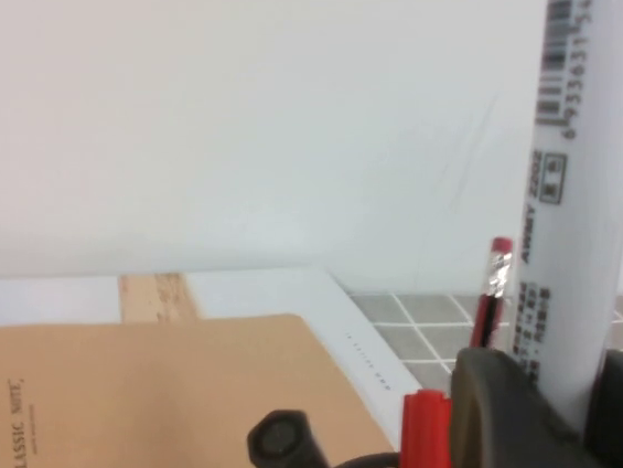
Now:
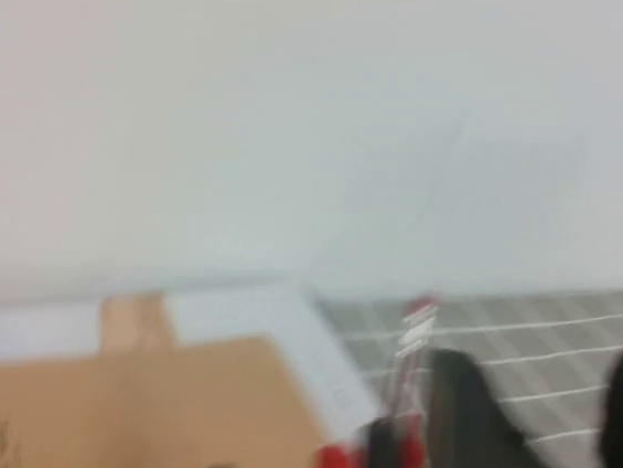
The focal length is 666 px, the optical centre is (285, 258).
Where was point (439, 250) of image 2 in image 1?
[475, 238]
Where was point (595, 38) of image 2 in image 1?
out of view
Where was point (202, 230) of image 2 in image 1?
[230, 200]
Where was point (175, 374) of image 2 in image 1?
[203, 345]
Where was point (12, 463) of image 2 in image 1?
[26, 423]
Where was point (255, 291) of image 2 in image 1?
[281, 274]
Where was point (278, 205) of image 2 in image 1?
[312, 178]
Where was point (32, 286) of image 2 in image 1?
[47, 253]
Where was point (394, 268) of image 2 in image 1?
[427, 256]
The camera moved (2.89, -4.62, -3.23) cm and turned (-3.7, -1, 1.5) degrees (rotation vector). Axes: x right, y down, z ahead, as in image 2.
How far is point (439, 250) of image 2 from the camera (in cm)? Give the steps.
Match in image 1: (475, 238)
Lens distortion: small
With the camera's turn undone = (475, 238) rotated by (3.7, 1, -1.5) degrees = (487, 189)
Parallax in y = 189 - 250 = -61 px
Pixels from centre = 189 - 258 = -69 px
Depth = (focal length * move down - pixels from centre * move ahead) / parallax = (666 * (-4.62) - (-69) * (-3.23)) / (-61) = (-3076.92 - 222.87) / (-61) = -3299.79 / (-61) = 54.1 cm
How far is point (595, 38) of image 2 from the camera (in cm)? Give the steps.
Match in image 1: out of view, so can't triangulate
Depth: about 46.1 cm
